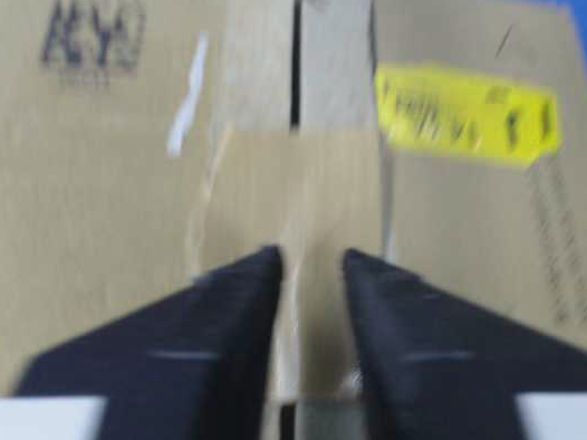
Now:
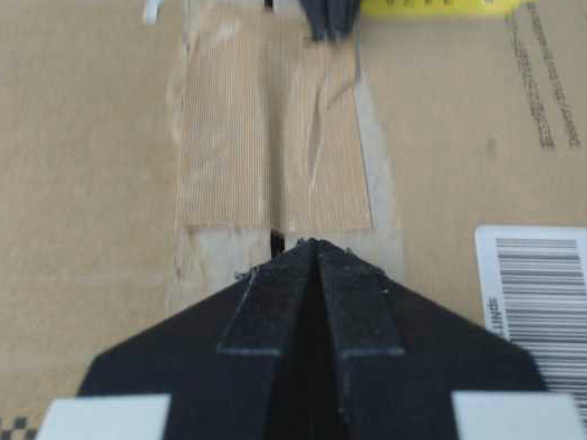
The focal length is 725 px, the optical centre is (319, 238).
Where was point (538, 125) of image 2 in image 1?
[560, 283]
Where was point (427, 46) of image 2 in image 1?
[451, 191]
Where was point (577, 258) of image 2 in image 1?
moved
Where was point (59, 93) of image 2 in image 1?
[78, 221]
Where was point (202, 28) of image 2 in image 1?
[226, 160]
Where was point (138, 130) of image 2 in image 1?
[156, 266]
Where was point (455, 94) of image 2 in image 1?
[478, 245]
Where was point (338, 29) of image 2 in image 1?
moved
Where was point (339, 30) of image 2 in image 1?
moved
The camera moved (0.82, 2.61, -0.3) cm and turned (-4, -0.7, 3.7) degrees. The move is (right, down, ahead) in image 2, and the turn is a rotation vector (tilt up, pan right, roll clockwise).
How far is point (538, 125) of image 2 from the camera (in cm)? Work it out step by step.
Same point in image 1: (560, 283)
Lens distortion: small
Corrected for the turn = (560, 283) rotated by (4, 0.7, -3.7) degrees = (570, 216)
Shift in y = 216 - 125 = 91 px
Pixels from centre = 216 - 238 = -22 px
Depth = (focal length * move down - pixels from centre * move ahead) / shift = (725 * 2.61 - (-22) * (-0.3)) / 91 = (1892.25 - 6.6) / 91 = 1885.65 / 91 = 20.7 cm
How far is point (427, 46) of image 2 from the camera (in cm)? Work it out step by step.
Same point in image 1: (451, 191)
Lens distortion: small
Corrected for the turn = (451, 191) rotated by (4, 0.7, -3.7) degrees = (456, 131)
Shift in y = 131 - 46 = 85 px
Pixels from centre = 131 - 238 = -107 px
Depth = (focal length * move down - pixels from centre * move ahead) / shift = (725 * 2.61 - (-107) * (-0.3)) / 85 = (1892.25 - 32.1) / 85 = 1860.15 / 85 = 21.9 cm
